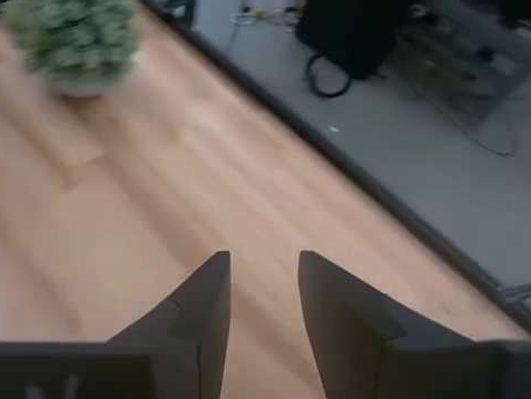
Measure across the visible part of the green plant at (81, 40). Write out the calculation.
Actual size ≈ 13.1 cm
Opposite edges: (15, 40), (137, 40)
Size in pixels = 137 − 15 = 122 px
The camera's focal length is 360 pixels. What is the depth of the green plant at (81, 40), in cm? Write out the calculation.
Distance from the camera = focal length × actual size / size in pixels = 360 × 13.1 / 122 = 38.7 cm
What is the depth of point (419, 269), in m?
0.463
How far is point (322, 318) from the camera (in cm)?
8.5
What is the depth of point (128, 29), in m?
0.418
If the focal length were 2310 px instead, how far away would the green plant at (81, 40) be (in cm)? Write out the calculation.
Distance from the camera = focal length × actual size / size in pixels = 2310 × 13.1 / 122 = 248.0 cm
